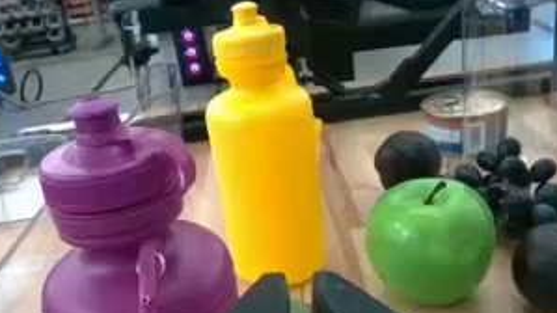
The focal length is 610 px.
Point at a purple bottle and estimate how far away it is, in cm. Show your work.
Pixel: (133, 285)
Edge pixels: (45, 279), (196, 224)
Size in the image = sqrt((196 - 45)^2 + (279 - 224)^2) = 161 px
Real size: about 5.7 cm
Depth = focal length * real size / size in the image = 610 * 5.7 / 161 = 21.6 cm
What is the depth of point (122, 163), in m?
0.189
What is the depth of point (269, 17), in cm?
53.2
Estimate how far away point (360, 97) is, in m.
0.756
